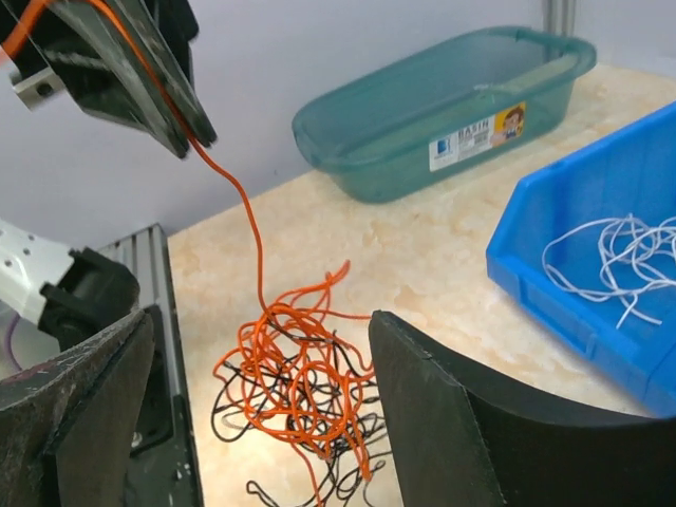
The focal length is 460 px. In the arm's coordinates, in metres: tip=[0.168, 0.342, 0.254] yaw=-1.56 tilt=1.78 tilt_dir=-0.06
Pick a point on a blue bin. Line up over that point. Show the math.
Blue bin: at (646, 173)
Spot straight below the gripper: below the picture
Error right in the picture ≈ 0.291 m
Error up in the picture ≈ 0.249 m
Picture right, in the arm's axes = (cos(yaw), sin(yaw)) = (cos(-1.56), sin(-1.56)) = (0.011, -1.000)
Picture up, in the arm's axes = (-sin(yaw), cos(yaw)) = (1.000, 0.011)
Move = error right × picture right + error up × picture up = 0.291 × (0.011, -1.000) + 0.249 × (1.000, 0.011) = (0.252, -0.288) m
Target = tip + move = (0.168, 0.342) + (0.252, -0.288) = (0.420, 0.054) m
Length of the move = √(0.252² + (-0.288)²) = 0.383 m
Lined up to begin with (within 0.02 m)? 0.383 ≥ 0.02, so no
